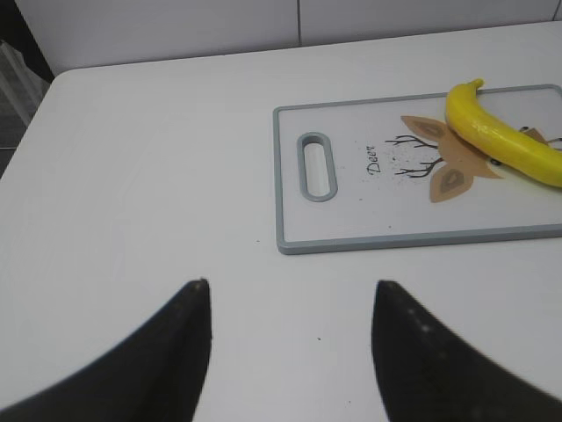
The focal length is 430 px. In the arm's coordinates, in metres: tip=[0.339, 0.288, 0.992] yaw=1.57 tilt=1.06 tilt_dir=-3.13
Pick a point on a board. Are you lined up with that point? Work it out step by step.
Board: at (290, 243)
Going straight down, the gripper lands: below the picture
Gap right in the picture ≈ -0.003 m
Gap up in the picture ≈ 0.188 m
Picture right, in the arm's axes = (cos(yaw), sin(yaw)) = (cos(1.57), sin(1.57)) = (0.001, 1.000)
Picture up, in the arm's axes = (-sin(yaw), cos(yaw)) = (-1.000, 0.001)
Move = gap right · picture right + gap up · picture up = -0.003 · (0.001, 1.000) + 0.188 · (-1.000, 0.001) = (-0.188, -0.003) m
Target = tip + move = (0.339, 0.288) + (-0.188, -0.003) = (0.151, 0.285) m
Length of the move = √((-0.188)² + (-0.003)²) = 0.188 m
Lined up (within 0.02 m)? 0.188 ≥ 0.02, so no
